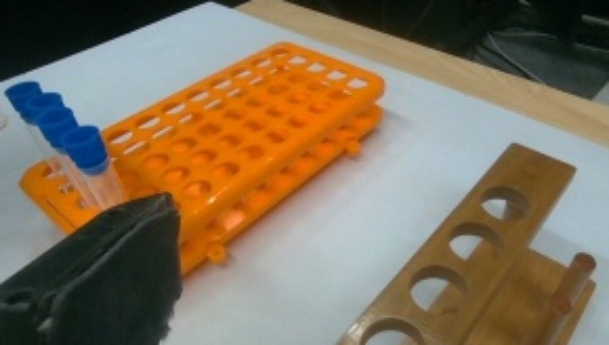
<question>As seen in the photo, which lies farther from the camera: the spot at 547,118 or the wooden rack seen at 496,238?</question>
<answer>Looks like the spot at 547,118.</answer>
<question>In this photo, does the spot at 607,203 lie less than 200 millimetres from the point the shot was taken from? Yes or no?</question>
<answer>no</answer>
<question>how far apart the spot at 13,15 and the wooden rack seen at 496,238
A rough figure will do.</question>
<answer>Approximately 110 centimetres.</answer>
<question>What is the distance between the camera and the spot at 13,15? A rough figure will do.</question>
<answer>99 centimetres.</answer>
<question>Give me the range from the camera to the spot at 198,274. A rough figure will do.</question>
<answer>Estimated at 30 centimetres.</answer>
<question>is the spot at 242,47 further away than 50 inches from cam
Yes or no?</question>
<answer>no</answer>
